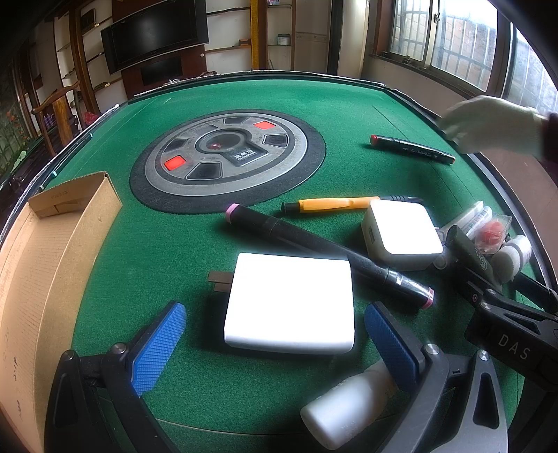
Query: How much more distant than the spot at pixel (283, 411) is the spot at pixel (203, 78)? Measure in mm.
Result: 403 mm
Query: How much more distant than the spot at pixel (315, 287) is the spot at pixel (450, 197)? Measure in mm.
Result: 83 mm
Query: How much more distant than the spot at pixel (107, 299) is the spot at pixel (393, 75)? Measure in mm.
Result: 1022 mm
Query: Estimate how far from the lens the spot at pixel (352, 218) is. Measure in mm.
Result: 154 mm
